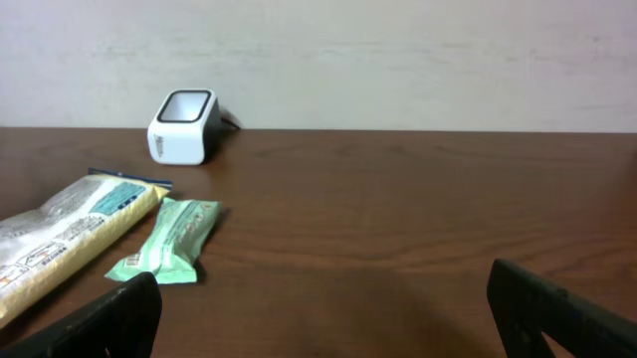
how much left or right till im lined up with the packet @ (54, 237)

Left by 24.9 cm

fingers to the pale green pouch how far

About 23.1 cm

How far forward until the jaws are level with the packet @ (54, 237)?

About 17.9 cm

